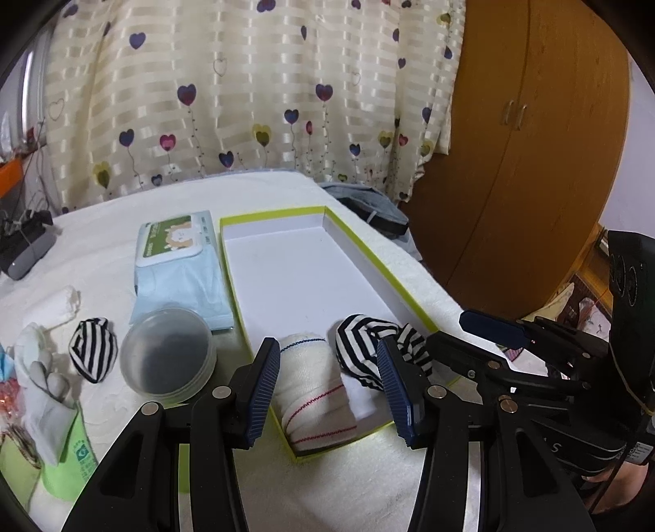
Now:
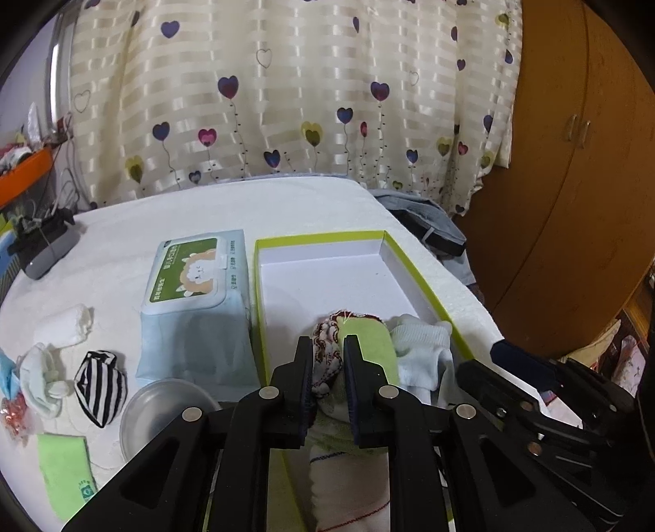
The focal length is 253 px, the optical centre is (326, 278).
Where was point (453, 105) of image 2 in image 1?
[394, 100]
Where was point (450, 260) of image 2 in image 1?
[396, 239]
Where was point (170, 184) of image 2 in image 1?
[134, 188]
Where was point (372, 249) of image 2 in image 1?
[316, 222]
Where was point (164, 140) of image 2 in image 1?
[129, 146]
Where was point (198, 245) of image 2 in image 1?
[176, 221]
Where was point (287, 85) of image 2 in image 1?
[240, 91]
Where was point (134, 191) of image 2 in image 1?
[101, 196]
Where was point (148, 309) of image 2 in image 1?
[142, 262]
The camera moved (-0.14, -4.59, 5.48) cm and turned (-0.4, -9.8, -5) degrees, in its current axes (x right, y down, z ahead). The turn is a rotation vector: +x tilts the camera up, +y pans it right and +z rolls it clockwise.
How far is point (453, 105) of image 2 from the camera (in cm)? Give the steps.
Match in image 1: (394, 100)
Lens distortion: too large to triangulate
Depth ≈ 61.8 cm
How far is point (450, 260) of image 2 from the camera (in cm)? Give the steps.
Match in image 1: (396, 239)
Lens distortion: too large to triangulate
Depth ≈ 61.5 cm
